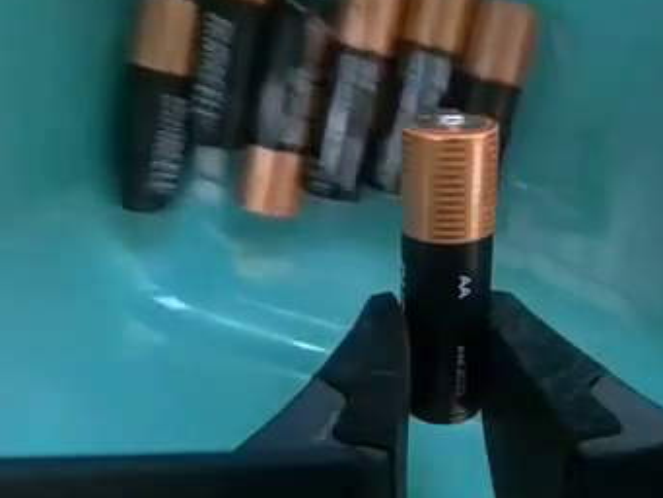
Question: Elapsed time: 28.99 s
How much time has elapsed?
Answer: 28.99 seconds

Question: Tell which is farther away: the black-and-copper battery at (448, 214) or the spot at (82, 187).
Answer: For the black-and-copper battery at (448, 214) versus the spot at (82, 187), the deeper object is the spot at (82, 187).

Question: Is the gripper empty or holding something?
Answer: The gripper is holding something between its jaws.

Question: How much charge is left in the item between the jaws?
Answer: I can't tell how much charge is left from a photo.

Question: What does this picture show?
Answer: A dark gripper holds a black-and-copper AA battery above a teal surface, with several similar batteries lying in a row behind it.

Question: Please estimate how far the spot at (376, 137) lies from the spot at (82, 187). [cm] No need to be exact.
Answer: The spot at (376, 137) and the spot at (82, 187) are 7 centimeters apart.

